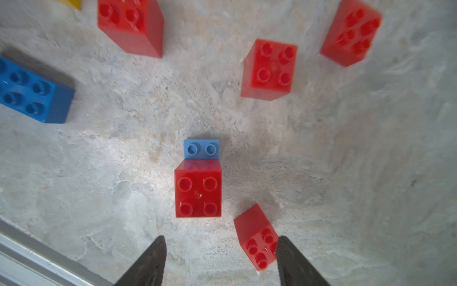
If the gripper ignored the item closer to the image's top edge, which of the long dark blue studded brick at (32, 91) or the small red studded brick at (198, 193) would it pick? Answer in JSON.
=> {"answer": "the small red studded brick"}
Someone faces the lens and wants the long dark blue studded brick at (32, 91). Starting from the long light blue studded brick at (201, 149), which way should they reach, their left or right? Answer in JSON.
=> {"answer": "right"}
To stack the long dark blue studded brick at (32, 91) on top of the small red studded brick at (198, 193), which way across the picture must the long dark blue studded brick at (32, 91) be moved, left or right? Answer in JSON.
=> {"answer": "right"}
